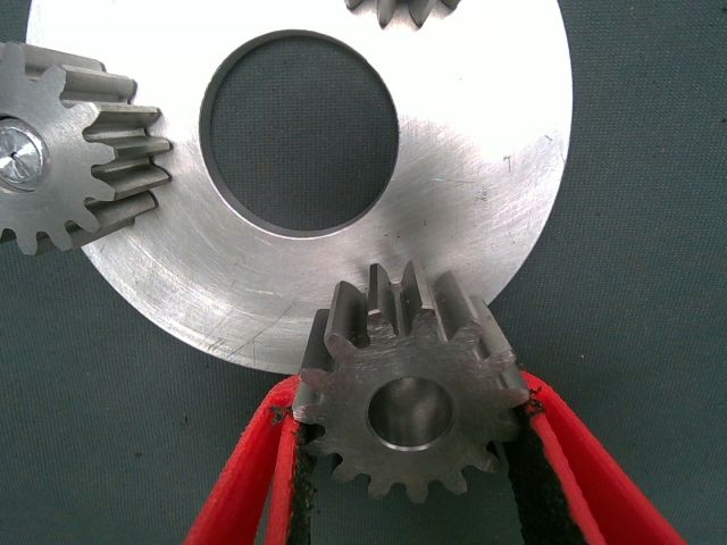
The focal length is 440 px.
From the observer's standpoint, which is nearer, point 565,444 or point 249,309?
point 565,444

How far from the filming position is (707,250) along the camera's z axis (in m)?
0.132

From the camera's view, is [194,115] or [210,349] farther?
[210,349]

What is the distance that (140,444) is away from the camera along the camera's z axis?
6.23 inches

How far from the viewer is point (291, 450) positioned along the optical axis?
0.071 metres

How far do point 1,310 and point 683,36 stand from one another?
0.709 feet

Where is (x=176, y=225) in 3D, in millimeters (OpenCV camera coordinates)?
(-54, -15, 123)

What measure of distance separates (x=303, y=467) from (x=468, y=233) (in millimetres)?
76

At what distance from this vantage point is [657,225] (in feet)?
0.423

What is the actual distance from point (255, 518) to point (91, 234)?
74 mm

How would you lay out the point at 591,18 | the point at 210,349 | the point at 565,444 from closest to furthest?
the point at 565,444 → the point at 591,18 → the point at 210,349

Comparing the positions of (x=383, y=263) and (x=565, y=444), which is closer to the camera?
(x=565, y=444)

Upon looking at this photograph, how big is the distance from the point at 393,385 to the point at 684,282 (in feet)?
0.357

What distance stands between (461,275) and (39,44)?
0.124 m

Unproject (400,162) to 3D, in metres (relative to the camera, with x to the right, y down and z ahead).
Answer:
(0.009, -0.031, 0.117)

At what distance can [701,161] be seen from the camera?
0.123 m

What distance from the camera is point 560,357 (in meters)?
0.143

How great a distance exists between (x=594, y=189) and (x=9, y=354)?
0.195m

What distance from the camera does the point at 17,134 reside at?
90mm

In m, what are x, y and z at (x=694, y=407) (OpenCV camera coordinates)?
(0.114, 0.044, 0.150)

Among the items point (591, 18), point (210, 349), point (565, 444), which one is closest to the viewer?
point (565, 444)

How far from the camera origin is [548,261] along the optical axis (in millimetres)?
132

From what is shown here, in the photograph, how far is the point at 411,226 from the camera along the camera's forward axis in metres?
0.122
